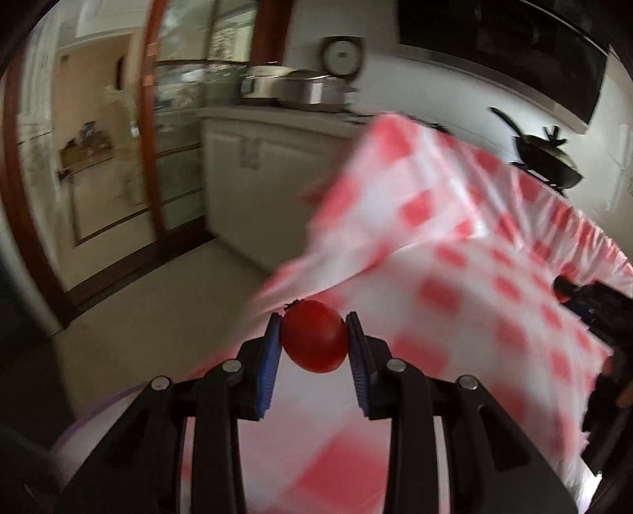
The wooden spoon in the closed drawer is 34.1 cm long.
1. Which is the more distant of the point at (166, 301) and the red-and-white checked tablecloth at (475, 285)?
The point at (166, 301).
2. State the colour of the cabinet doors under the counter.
The cabinet doors are white.
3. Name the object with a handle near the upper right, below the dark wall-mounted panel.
It is a dark pan with a lid.
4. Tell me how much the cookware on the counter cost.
Can't tell from the photo.
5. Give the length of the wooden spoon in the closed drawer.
The wooden spoon is 34.1 cm long.
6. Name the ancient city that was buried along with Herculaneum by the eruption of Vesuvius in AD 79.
Pompeii.
